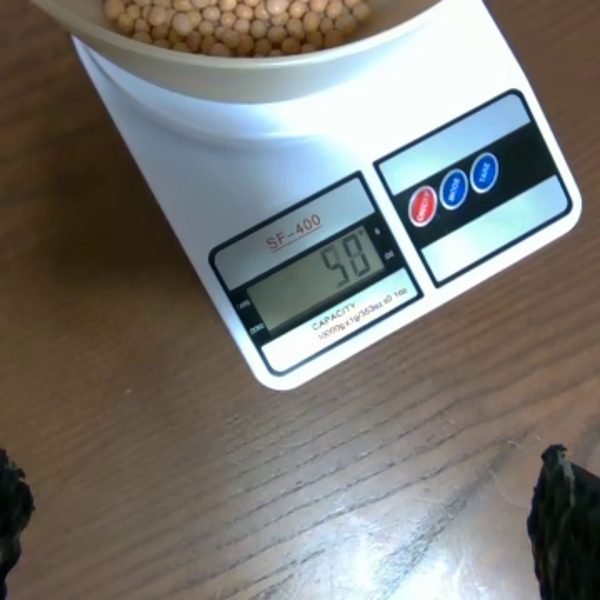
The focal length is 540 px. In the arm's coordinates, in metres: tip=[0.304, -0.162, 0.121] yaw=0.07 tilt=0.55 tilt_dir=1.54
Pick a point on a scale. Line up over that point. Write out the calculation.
Scale: at (355, 197)
Spot straight below the gripper: (262, 413)
Error right in the image ~ 0.035 m
Error up in the image ~ 0.086 m
Image right, in the arm's axes = (cos(yaw), sin(yaw)) = (cos(0.07), sin(0.07)) = (0.998, 0.070)
Image up, in the arm's axes = (-sin(yaw), cos(yaw)) = (-0.070, 0.998)
Move = error right * image right + error up * image up = 0.035 * (0.998, 0.070) + 0.086 * (-0.070, 0.998) = (0.029, 0.088) m
Goal = tip + move = (0.304, -0.162) + (0.029, 0.088) = (0.333, -0.074) m
Distance to move = sqrt(0.029**2 + 0.088**2) = 0.093 m
Lined up before moving (within 0.02 m)? 0.093 >= 0.02, so no
